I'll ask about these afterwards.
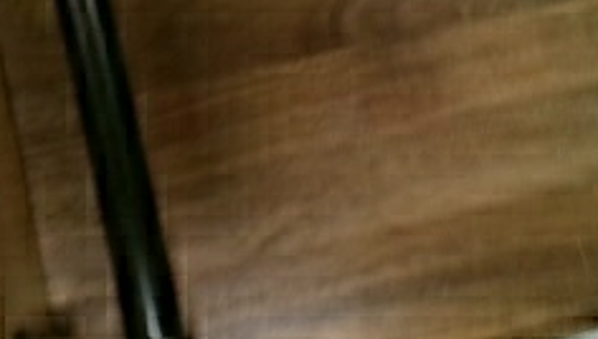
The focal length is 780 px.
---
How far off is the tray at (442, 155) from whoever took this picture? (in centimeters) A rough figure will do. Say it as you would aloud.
Thirty-seven centimetres.
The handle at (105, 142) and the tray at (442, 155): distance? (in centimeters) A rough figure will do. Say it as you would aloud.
Sixteen centimetres.
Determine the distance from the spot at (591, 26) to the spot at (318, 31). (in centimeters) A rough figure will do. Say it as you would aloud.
Thirteen centimetres.
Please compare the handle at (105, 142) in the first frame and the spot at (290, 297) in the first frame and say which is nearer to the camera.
The handle at (105, 142) in the first frame.
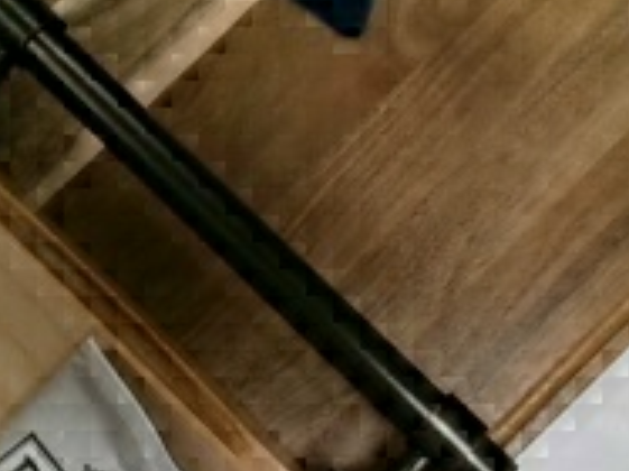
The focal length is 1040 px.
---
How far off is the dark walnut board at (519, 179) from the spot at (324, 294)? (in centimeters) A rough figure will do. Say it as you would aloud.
Twelve centimetres.
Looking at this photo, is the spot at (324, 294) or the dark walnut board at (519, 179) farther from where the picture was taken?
The dark walnut board at (519, 179).
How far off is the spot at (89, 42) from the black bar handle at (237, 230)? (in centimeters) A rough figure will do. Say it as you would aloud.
Fourteen centimetres.
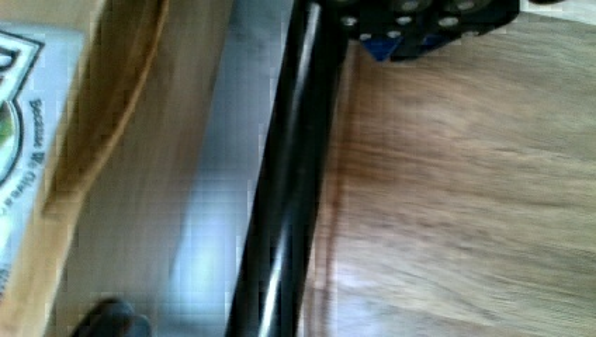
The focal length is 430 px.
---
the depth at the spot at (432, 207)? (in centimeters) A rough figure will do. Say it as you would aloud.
Twenty centimetres.
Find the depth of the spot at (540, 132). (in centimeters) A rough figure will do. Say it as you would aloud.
Twenty-one centimetres.
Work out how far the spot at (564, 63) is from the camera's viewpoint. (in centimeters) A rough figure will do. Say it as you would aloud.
Twenty-two centimetres.
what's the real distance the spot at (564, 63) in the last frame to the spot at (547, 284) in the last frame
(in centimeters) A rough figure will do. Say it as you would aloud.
Eleven centimetres.
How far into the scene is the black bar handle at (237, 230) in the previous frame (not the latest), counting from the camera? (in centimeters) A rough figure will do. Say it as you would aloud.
Thirty-eight centimetres.
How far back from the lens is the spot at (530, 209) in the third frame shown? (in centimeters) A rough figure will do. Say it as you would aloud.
Twenty centimetres.
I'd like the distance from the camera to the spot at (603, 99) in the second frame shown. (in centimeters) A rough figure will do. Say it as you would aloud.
Forty-six centimetres.
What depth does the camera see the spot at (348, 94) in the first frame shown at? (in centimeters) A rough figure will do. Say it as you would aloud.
Thirty-seven centimetres.
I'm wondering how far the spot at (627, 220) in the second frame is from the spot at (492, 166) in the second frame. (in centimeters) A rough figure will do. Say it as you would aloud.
Six centimetres.
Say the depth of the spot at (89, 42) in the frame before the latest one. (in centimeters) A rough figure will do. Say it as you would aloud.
Forty-seven centimetres.
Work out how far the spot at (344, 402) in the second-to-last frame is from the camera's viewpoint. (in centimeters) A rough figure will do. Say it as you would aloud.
Forty-four centimetres.
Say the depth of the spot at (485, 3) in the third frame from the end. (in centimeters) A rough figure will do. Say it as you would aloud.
Thirty-eight centimetres.
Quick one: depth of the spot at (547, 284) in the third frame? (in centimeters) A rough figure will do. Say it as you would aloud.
Twenty centimetres.
